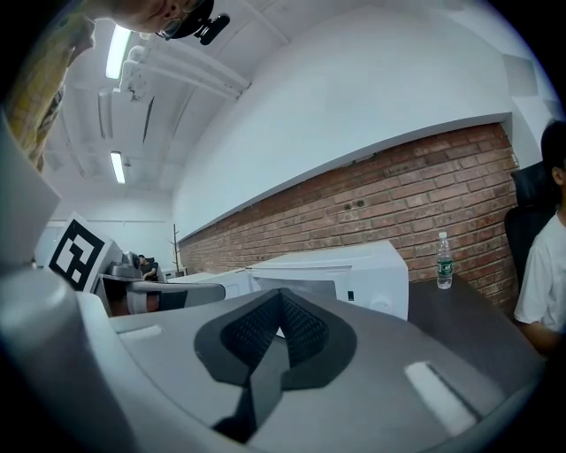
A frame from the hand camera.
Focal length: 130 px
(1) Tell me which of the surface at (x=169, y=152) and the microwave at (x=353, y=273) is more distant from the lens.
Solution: the surface at (x=169, y=152)
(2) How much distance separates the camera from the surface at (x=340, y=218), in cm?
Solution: 72.3 centimetres
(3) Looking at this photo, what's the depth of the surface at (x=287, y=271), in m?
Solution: 0.338 metres
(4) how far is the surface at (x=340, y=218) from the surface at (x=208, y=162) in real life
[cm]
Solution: 175.0 centimetres
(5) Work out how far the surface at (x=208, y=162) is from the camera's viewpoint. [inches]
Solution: 61.0 inches
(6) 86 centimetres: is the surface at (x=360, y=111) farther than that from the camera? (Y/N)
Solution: N
